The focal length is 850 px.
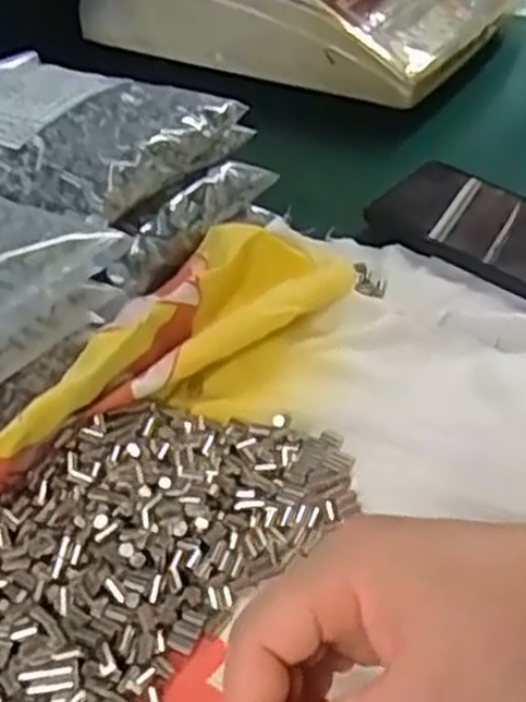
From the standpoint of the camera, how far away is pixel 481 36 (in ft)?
2.314

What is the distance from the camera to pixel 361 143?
0.726 meters

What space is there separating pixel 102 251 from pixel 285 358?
112 mm

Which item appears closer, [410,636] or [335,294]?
[410,636]

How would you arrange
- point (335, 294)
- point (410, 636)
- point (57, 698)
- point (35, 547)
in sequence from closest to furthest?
point (410, 636) < point (57, 698) < point (35, 547) < point (335, 294)

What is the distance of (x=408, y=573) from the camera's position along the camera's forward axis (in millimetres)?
237

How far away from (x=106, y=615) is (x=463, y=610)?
0.543 ft

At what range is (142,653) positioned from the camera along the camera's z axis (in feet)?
1.090

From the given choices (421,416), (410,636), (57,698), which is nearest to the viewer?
(410,636)

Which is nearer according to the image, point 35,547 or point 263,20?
point 35,547

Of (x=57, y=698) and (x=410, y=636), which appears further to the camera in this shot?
(x=57, y=698)

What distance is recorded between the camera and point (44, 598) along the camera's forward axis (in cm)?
35.3

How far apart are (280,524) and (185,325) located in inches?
4.90

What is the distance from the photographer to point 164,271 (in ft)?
1.541

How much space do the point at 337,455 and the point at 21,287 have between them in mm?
160

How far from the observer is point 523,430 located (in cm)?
41.1

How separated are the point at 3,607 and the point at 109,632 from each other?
46 millimetres

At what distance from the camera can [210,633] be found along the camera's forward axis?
13.34 inches

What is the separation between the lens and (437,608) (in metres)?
0.231

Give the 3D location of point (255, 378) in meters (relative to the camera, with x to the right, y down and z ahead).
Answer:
(-0.003, 0.015, 0.451)

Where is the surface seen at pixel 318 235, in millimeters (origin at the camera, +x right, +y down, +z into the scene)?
(37, -74, 551)

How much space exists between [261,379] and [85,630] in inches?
6.29

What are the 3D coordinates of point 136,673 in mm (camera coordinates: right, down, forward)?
(-47, 121, 327)
